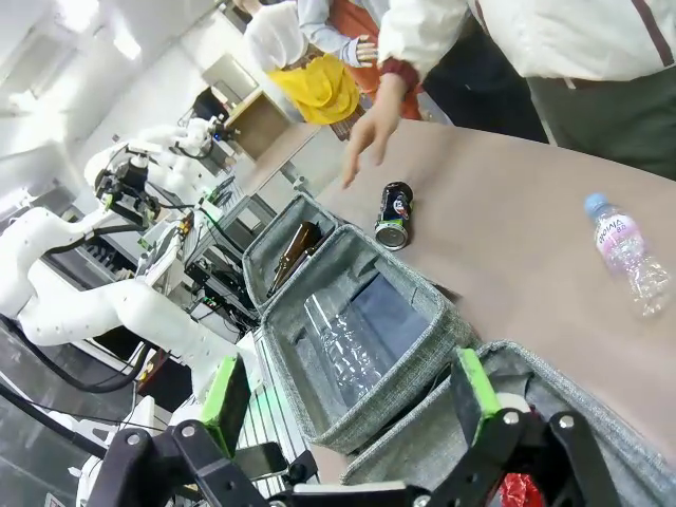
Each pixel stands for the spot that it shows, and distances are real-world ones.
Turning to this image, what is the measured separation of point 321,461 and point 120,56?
430.7cm

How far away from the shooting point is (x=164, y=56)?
13.611 feet

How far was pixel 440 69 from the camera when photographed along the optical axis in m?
0.978

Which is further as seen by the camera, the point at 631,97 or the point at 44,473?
the point at 44,473

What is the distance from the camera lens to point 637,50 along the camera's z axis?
30.3 centimetres

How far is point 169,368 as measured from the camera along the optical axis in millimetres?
2240

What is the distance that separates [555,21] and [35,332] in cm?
111.2

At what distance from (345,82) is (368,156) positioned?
5.156 ft

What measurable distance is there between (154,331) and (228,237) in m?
1.498

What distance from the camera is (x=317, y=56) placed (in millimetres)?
2218

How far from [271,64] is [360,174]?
5.409ft

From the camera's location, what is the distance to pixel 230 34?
4.310 m

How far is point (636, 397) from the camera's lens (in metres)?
0.261

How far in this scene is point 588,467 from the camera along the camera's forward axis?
0.070 m

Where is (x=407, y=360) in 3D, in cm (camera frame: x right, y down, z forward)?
(6.8, 10.0, 37.2)

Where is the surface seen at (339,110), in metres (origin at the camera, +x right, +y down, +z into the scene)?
(0.005, -0.982, 2.379)

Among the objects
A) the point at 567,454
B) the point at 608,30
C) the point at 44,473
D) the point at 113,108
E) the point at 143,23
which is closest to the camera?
the point at 567,454

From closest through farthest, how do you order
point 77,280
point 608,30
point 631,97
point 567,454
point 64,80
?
1. point 567,454
2. point 608,30
3. point 631,97
4. point 64,80
5. point 77,280

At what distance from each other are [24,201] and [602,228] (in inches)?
202.71

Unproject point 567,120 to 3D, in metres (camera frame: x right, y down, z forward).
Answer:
(0.365, -0.223, 0.510)

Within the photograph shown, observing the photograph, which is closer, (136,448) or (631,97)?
(136,448)

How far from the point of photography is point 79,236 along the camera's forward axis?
0.836m

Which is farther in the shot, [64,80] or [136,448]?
[64,80]
